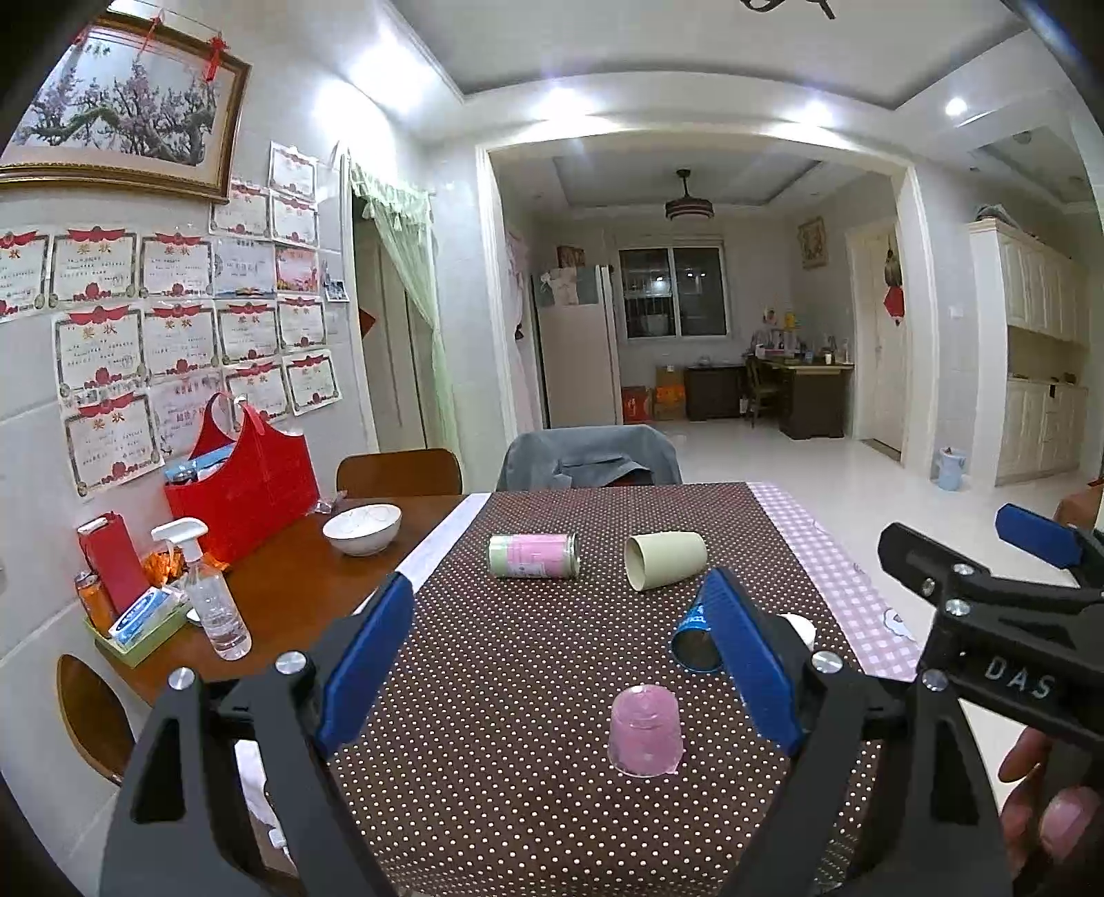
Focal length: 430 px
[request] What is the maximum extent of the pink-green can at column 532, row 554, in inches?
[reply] 5.2 inches
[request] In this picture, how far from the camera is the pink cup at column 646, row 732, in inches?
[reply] 10.9 inches
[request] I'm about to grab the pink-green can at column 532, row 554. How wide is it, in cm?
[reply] 6.6 centimetres
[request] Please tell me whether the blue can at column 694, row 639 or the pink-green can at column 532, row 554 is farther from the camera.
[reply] The pink-green can
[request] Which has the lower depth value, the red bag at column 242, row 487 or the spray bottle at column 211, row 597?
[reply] The spray bottle
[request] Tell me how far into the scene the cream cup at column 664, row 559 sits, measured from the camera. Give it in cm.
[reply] 54.9 centimetres
